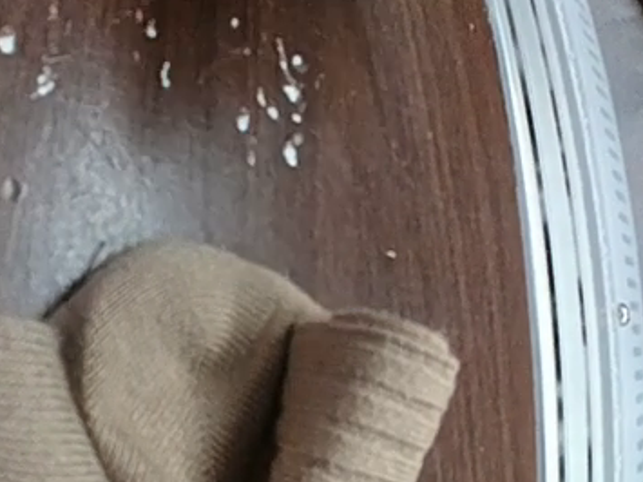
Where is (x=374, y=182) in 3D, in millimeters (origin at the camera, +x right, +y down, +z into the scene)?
(13, -14, 146)

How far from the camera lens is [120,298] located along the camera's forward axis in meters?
0.08

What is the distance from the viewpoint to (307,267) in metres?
0.12

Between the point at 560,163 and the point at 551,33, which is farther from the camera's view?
the point at 551,33

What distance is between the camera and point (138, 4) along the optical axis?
4.15 inches

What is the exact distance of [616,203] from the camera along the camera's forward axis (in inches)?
11.04

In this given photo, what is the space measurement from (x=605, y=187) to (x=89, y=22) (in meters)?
0.25

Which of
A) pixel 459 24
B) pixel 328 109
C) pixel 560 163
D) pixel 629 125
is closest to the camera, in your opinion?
pixel 328 109

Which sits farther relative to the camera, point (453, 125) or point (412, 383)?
point (453, 125)

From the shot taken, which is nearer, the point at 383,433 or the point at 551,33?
the point at 383,433

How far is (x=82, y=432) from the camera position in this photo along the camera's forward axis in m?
0.07

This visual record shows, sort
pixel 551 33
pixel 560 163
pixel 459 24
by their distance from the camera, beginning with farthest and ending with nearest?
pixel 551 33
pixel 560 163
pixel 459 24

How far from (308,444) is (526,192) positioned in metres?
0.15

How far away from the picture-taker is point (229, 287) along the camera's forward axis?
0.326 feet

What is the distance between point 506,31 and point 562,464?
0.17 metres

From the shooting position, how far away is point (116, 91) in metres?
0.10

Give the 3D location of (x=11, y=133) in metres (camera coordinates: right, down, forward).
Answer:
(-0.047, -0.017, 0.084)

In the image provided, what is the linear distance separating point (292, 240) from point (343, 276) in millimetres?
16

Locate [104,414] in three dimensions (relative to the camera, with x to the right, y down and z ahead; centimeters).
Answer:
(-2.9, 2.3, 7.5)

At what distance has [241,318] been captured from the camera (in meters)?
0.10

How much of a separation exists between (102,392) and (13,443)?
0.01m

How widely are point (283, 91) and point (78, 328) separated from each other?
0.233ft

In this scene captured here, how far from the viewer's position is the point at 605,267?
0.819ft
